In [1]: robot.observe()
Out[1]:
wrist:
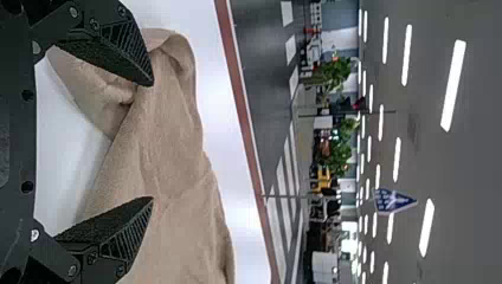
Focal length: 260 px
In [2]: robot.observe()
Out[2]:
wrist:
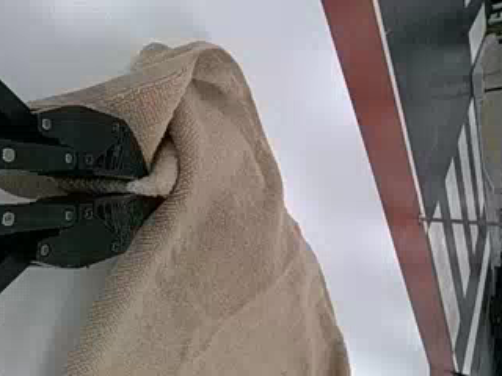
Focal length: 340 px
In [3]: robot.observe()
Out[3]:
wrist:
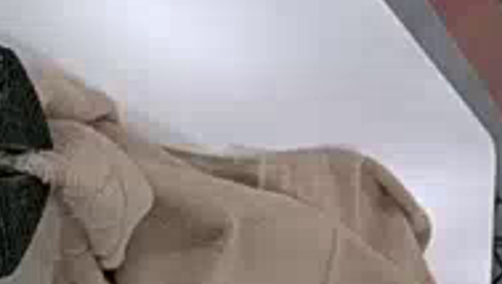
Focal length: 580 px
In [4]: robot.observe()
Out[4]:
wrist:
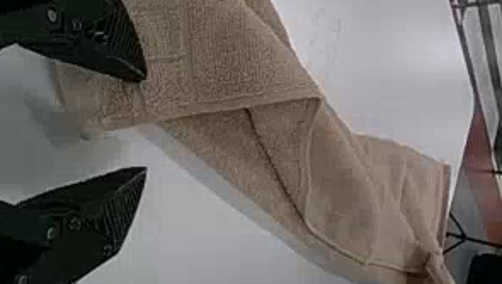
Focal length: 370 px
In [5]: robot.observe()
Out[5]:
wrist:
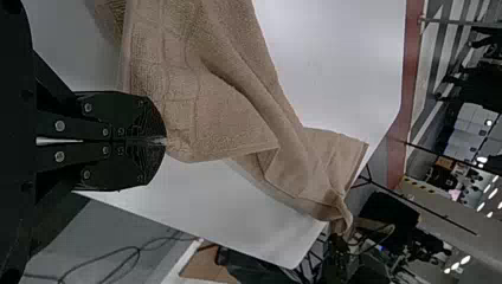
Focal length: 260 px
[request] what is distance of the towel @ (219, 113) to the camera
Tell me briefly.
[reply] It's 0.27 m away.
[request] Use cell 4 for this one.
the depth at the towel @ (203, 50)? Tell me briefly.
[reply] 0.21 m.
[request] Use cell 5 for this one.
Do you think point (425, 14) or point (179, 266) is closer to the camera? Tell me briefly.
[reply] Point (179, 266) is in front.
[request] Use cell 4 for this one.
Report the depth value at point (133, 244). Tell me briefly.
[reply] Estimated at 0.22 m.
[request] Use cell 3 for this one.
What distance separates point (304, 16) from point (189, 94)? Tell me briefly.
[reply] I get 0.19 m.
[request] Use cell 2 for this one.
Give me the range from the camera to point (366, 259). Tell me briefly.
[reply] About 0.54 m.
